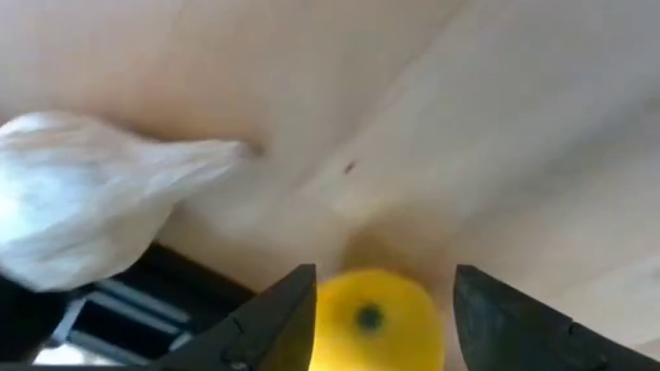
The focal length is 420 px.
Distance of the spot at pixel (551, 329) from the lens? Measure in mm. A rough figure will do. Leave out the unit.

66

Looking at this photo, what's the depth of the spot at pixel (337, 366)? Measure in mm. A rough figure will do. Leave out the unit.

113

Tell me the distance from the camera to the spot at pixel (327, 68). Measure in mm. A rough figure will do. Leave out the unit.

102

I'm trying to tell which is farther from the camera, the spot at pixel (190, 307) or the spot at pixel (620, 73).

spot at pixel (190, 307)

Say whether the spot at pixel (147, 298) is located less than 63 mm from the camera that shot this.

Nope

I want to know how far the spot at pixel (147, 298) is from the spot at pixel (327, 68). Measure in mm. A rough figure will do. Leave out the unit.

101

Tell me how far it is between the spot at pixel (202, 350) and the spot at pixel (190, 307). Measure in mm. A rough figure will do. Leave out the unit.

96

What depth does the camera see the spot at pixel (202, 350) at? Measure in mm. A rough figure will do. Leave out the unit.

60

